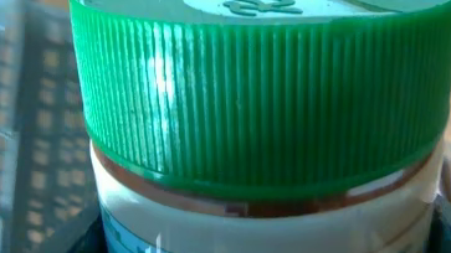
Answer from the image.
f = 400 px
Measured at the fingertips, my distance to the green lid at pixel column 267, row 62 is 2.2in.
